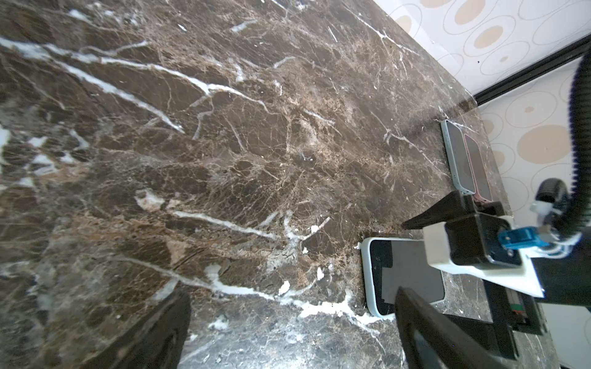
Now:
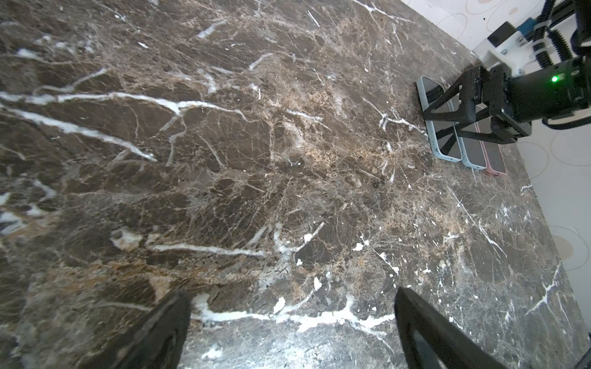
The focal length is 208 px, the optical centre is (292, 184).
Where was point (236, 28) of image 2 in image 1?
[265, 29]
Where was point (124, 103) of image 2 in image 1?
[160, 75]
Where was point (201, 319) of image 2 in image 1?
[211, 289]
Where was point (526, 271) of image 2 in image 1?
hidden
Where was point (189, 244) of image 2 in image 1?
[206, 215]
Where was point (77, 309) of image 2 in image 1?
[96, 259]
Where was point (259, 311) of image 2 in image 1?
[265, 290]
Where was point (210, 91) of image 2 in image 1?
[237, 79]
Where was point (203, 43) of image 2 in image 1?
[235, 36]
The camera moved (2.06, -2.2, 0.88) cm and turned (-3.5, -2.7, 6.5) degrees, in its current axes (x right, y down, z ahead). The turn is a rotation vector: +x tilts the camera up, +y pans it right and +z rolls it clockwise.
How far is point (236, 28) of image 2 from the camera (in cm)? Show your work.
Same point in image 1: (265, 29)
Lens distortion: small, but non-square pixels can throw off triangulation
Depth by eye ~ 22.5 cm
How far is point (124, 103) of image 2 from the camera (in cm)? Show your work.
Same point in image 1: (160, 75)
Lens distortion: small, but non-square pixels can throw off triangulation
Depth by eye ~ 15.7 cm
